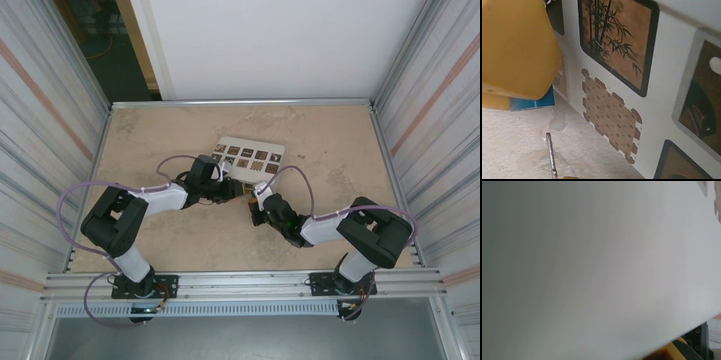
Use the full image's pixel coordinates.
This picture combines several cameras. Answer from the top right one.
Distance from point (593,174) to the key at pixel (551,161)? Measure in inches. -> Approx. 0.9 in
Which of these two is further from the camera: point (514,147), point (497,17)? -> Point (514,147)
Is the key at pixel (551,161) more than 9.6 in from where the picture was taken? (yes/no) -> No
Determine whether point (593,174) is positioned farther from the camera than point (536,31). (yes/no) -> Yes
Can you tell how far point (542,121) is from the camera? Measure in inches. -> Approx. 6.2 in
closer to camera: point (569,165) or point (525,76)? -> Point (525,76)
